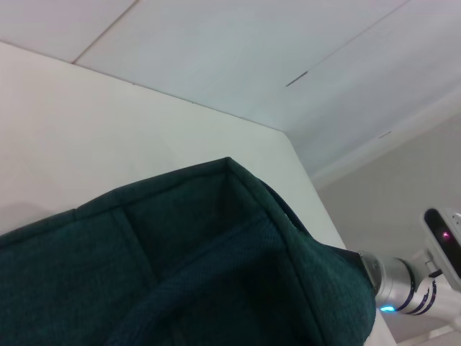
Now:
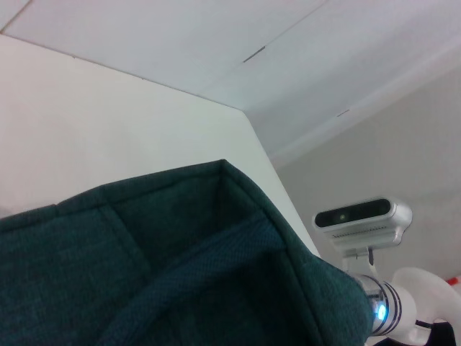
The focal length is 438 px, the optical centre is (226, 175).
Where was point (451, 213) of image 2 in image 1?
out of view
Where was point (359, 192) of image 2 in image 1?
[402, 215]
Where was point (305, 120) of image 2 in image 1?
[346, 141]
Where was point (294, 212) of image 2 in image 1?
[334, 231]
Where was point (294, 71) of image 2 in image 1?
[335, 94]
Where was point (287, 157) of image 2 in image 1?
[328, 178]
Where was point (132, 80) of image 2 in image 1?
[183, 104]
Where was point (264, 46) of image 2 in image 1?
[306, 71]
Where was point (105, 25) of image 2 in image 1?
[162, 55]
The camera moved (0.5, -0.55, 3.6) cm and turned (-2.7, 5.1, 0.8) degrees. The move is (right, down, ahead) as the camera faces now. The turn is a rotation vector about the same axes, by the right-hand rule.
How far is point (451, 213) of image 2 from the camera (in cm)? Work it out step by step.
In image 1: out of view, so can't triangulate
Depth by eye ≈ 153.2 cm
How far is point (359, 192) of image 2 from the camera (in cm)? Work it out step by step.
In image 1: (402, 215)
Lens distortion: small
With the camera's turn undone = (402, 215) rotated by (2.7, -5.1, -0.8) degrees = (358, 191)
Disparity in x = 358 - 359 = -1 px, too small to triangulate
Depth by eye ≈ 158.6 cm
